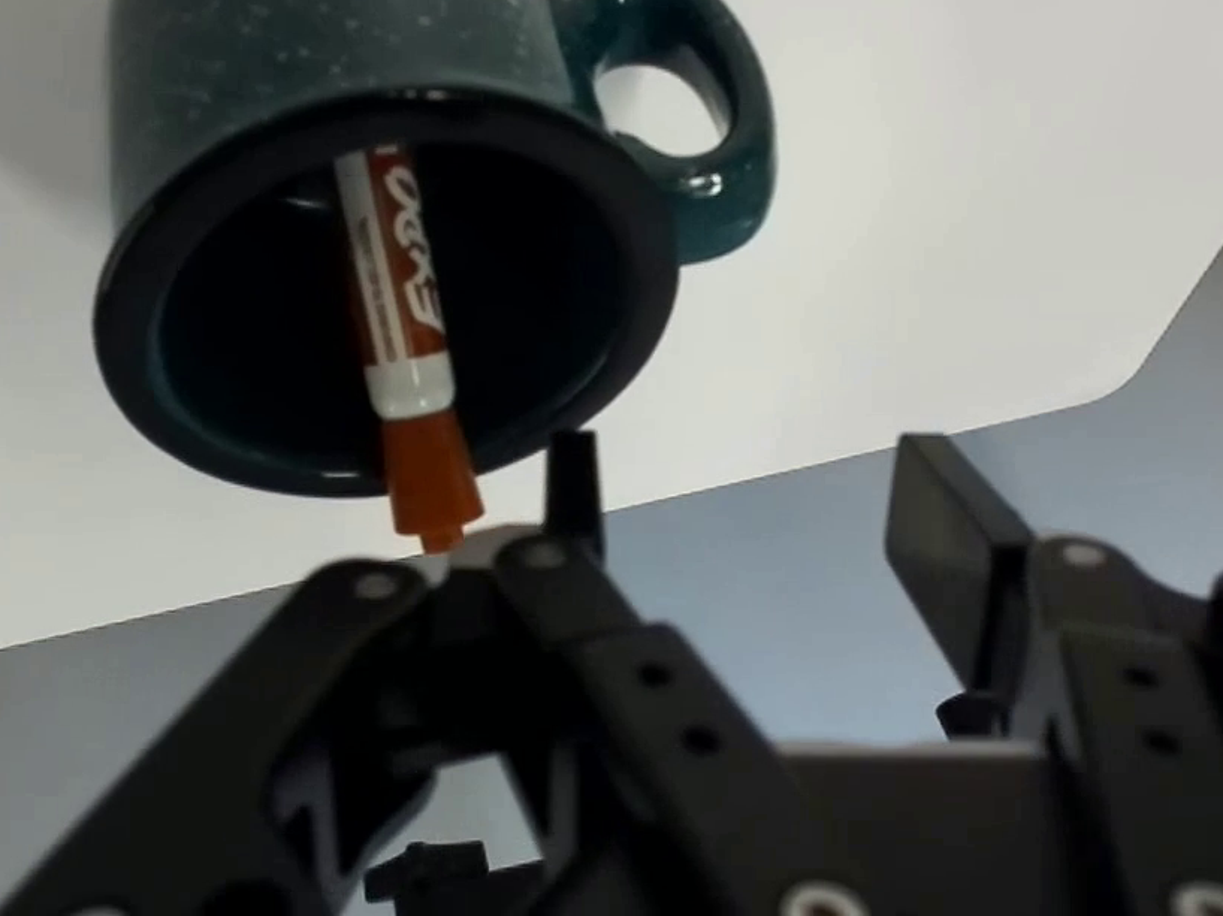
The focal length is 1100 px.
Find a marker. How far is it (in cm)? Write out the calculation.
Pixel: (393, 304)
Opposite edges: (364, 359), (446, 342)
Size in the image = √((446 − 364)² + (359 − 342)²) = 84 px
Physical size ≈ 1.6 cm
Depth = focal length × physical size / size in the image = 1100 × 1.6 / 84 = 21.0 cm
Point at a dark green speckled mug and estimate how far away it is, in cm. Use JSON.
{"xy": [326, 3], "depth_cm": 17.2}
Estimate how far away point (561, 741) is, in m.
0.103
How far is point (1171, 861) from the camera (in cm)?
7.3
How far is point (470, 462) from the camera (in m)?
0.219
